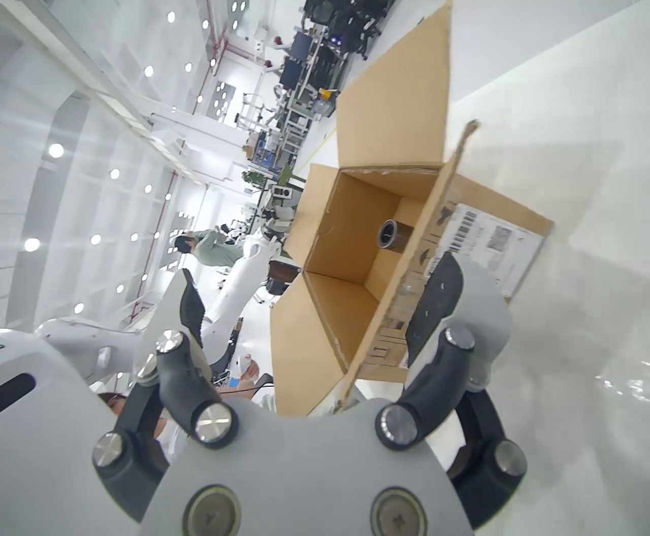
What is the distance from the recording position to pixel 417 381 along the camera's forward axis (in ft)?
0.219

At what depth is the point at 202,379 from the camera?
6.8 centimetres

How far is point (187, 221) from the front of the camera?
22.323 feet

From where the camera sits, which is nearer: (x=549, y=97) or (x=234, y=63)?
(x=549, y=97)

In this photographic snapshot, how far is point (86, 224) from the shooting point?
448.1cm

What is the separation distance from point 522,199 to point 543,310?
5.40 inches

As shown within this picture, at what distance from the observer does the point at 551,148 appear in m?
0.260

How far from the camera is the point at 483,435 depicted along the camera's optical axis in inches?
2.47

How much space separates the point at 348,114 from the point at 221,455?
44.5 cm

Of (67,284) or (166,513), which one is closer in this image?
(166,513)

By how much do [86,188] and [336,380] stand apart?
6.079 m

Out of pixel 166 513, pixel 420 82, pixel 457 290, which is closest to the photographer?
pixel 166 513

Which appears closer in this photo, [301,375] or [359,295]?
[301,375]

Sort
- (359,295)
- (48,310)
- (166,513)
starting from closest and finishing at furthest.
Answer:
(166,513) < (359,295) < (48,310)

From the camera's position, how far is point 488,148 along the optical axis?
0.350 metres

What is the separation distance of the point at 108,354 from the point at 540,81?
86.9 cm

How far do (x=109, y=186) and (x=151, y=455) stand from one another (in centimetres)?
652.7

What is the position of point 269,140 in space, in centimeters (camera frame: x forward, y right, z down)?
(600.0, -115.9, -296.6)

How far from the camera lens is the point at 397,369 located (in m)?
0.272

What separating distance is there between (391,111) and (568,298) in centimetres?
26.3

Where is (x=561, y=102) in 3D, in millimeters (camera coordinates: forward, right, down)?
(256, 294, -188)

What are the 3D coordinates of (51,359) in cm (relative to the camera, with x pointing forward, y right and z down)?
(30.7, -36.3, 13.7)

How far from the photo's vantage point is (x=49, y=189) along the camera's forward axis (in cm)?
363.2
